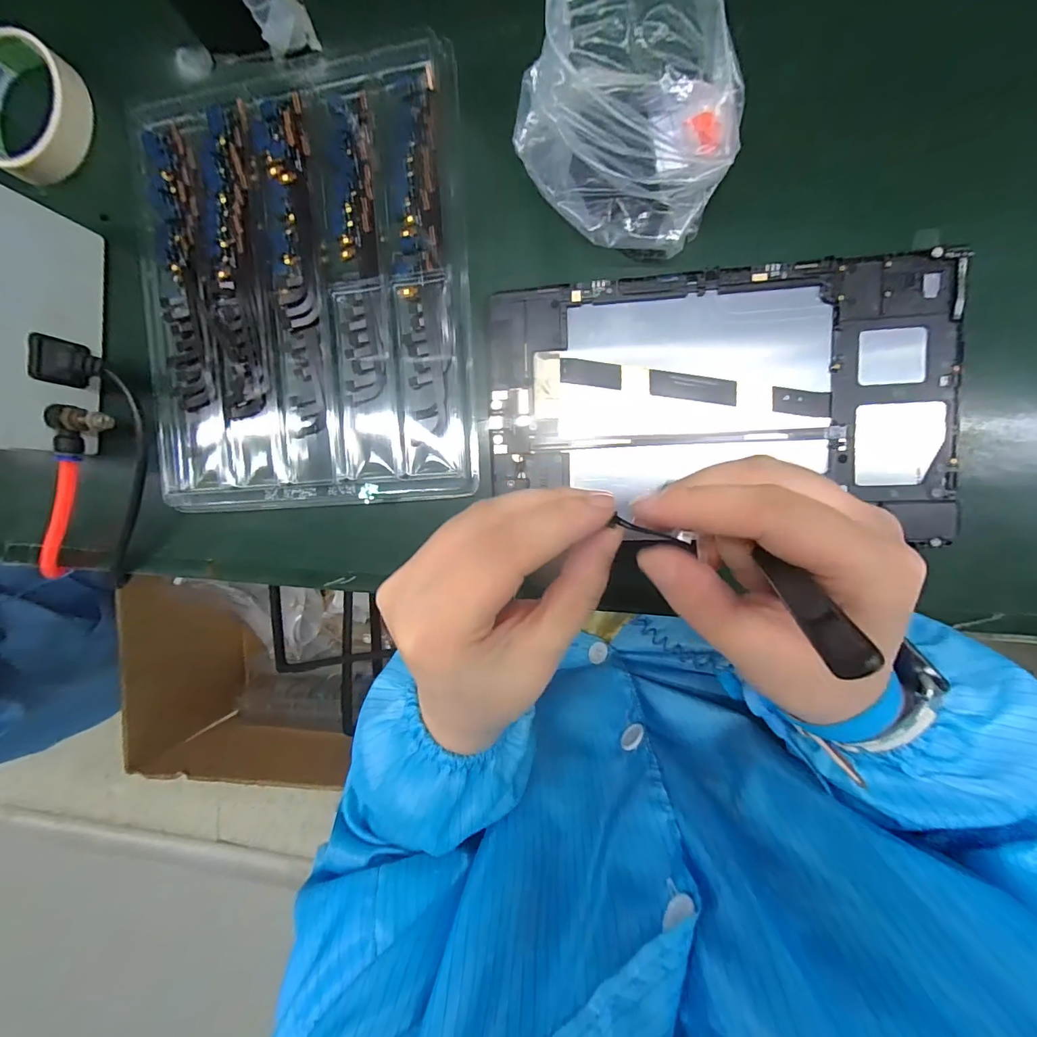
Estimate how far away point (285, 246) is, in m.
0.28
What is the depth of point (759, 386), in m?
0.24
